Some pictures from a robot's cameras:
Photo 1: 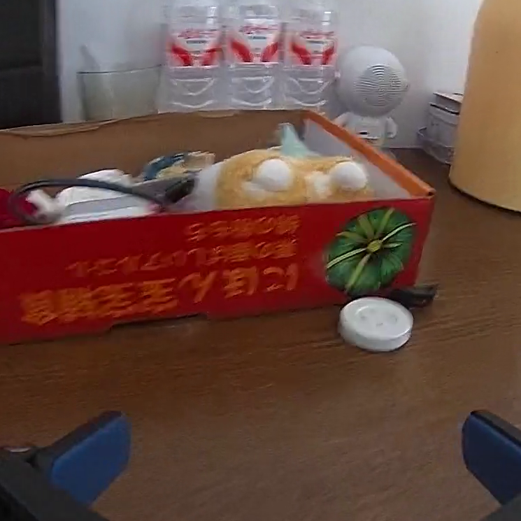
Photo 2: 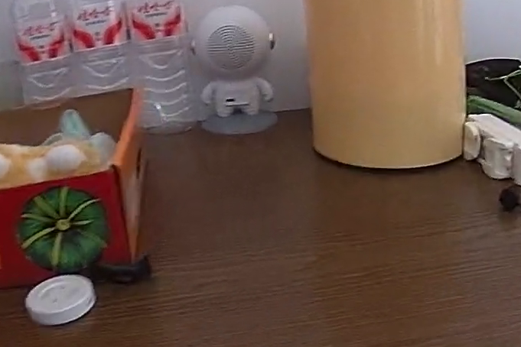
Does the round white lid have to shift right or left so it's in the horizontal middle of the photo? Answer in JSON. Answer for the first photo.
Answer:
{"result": "left"}
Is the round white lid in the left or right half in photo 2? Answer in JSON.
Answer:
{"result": "left"}
